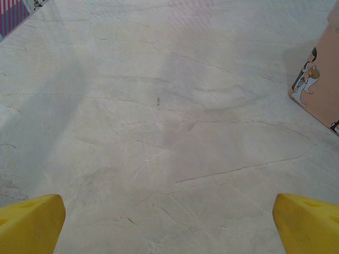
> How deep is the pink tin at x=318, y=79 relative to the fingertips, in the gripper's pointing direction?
99 mm.
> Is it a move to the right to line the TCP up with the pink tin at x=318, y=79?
Yes.
